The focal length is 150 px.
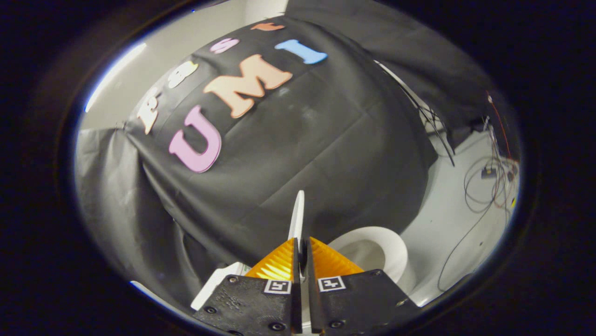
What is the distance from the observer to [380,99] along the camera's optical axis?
516 mm

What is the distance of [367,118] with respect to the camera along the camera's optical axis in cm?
52.2

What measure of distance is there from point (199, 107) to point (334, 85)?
63.3 centimetres

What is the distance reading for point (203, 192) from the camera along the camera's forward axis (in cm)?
55.9

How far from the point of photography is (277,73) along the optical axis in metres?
0.511

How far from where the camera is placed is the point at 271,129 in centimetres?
53.4

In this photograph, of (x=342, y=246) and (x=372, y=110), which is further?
(x=372, y=110)

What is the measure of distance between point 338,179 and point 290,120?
31.0 cm

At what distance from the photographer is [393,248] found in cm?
22.4

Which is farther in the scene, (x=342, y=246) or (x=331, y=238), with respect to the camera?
(x=331, y=238)

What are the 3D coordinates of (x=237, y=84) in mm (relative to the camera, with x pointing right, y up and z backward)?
(-291, 447, -520)

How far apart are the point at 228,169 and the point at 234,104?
31.8 centimetres

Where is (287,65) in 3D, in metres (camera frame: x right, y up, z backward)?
(-0.067, 0.550, -0.509)

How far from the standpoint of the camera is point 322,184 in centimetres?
53.6

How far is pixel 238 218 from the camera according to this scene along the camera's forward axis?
0.548 meters

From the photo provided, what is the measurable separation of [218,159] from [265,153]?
0.215 meters

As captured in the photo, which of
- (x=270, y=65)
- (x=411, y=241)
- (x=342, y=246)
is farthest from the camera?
(x=270, y=65)

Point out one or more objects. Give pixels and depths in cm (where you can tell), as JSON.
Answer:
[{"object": "white oval toilet seat", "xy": [389, 245], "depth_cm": 24.1}, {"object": "thin white plastic toilet lid", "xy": [296, 215]}, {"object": "pale floor", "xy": [443, 219]}]
